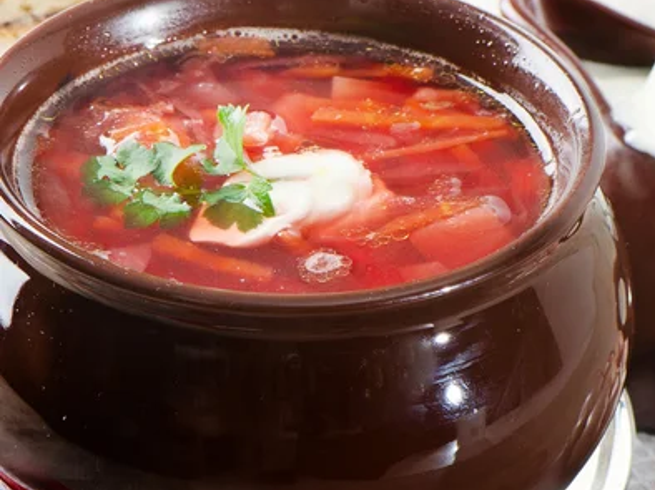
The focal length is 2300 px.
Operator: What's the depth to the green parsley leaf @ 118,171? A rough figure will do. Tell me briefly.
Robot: It's roughly 428 millimetres from the lens.
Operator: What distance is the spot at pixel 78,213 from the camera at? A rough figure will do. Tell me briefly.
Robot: The spot at pixel 78,213 sits about 421 millimetres away.
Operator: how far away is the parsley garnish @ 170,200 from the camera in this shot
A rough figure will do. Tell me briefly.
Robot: Somewhere near 423 millimetres.
